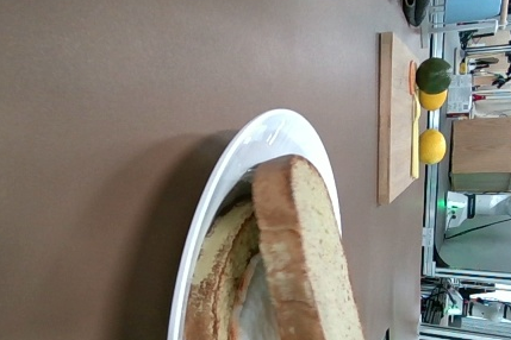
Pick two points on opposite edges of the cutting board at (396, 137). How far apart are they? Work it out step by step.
Physical span: about 23.3 cm
Edges: (395, 197), (399, 40)
Apparent span = sqrt((399 - 395)^2 + (197 - 40)^2) = 157 px
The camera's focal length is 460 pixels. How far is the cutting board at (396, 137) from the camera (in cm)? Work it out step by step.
Distance = focal length * physical span / apparent span = 460 * 23.3 / 157 = 68.3 cm
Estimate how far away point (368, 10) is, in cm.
55.3
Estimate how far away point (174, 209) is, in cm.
20.7
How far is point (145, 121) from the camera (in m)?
0.185
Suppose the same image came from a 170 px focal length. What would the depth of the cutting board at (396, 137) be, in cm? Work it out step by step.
Distance = focal length * physical span / apparent span = 170 * 23.3 / 157 = 25.2 cm
